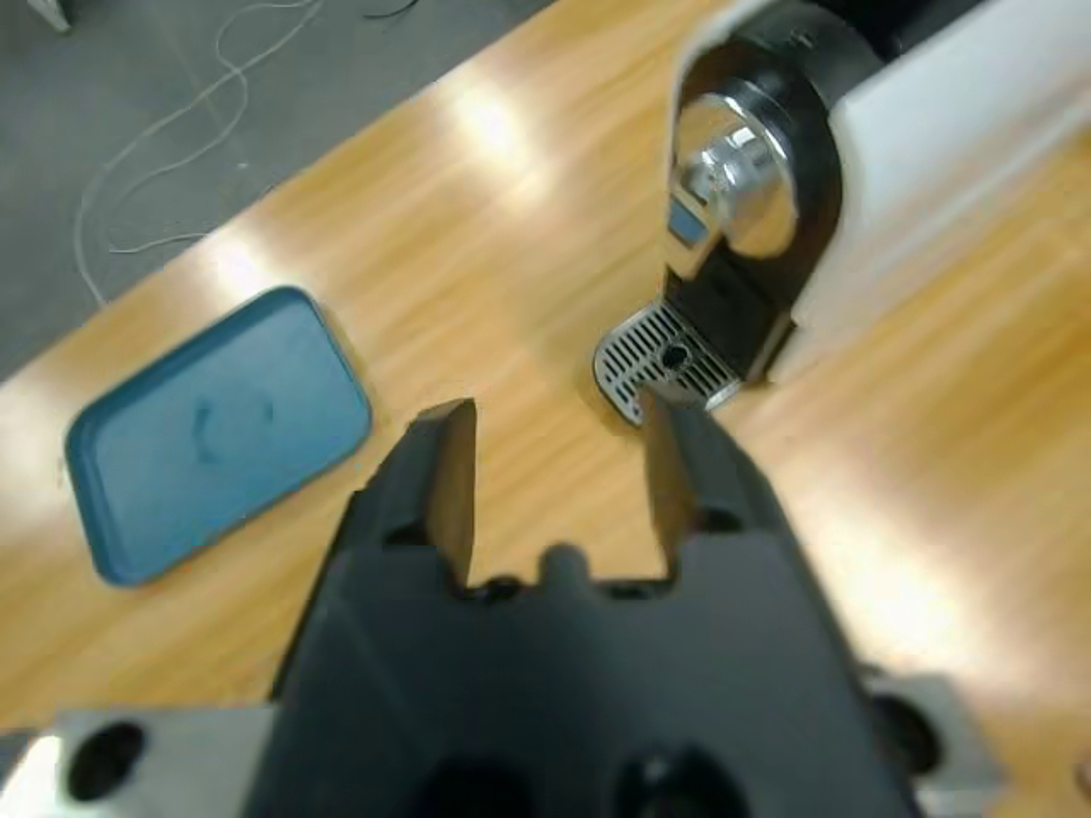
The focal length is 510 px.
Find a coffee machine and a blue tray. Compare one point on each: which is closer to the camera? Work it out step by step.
Coffee machine: pixel (819, 188), depth ≈ 17.6 cm
Blue tray: pixel (213, 437), depth ≈ 39.9 cm
Compare the depths: 17.6 < 39.9
Answer: coffee machine
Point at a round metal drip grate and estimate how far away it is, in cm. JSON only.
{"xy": [658, 363], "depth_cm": 33.9}
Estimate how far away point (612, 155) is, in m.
0.417
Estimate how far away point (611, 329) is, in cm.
35.1
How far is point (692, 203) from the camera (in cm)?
20.4
